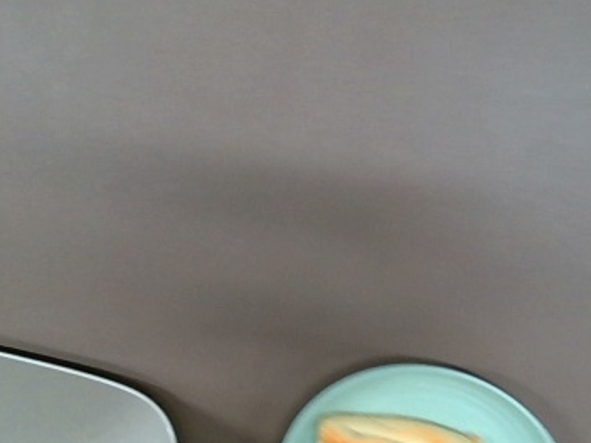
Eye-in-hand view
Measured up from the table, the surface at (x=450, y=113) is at 0 millimeters.
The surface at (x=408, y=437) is 25 millimeters above the table.
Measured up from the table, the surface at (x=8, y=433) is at 113 millimeters.
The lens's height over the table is 423 millimeters.
